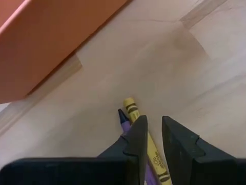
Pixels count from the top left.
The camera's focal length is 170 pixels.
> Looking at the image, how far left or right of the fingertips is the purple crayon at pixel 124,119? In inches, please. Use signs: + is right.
-0.9
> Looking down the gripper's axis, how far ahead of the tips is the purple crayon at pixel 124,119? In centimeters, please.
2.9
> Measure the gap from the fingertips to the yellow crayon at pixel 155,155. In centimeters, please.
4.1
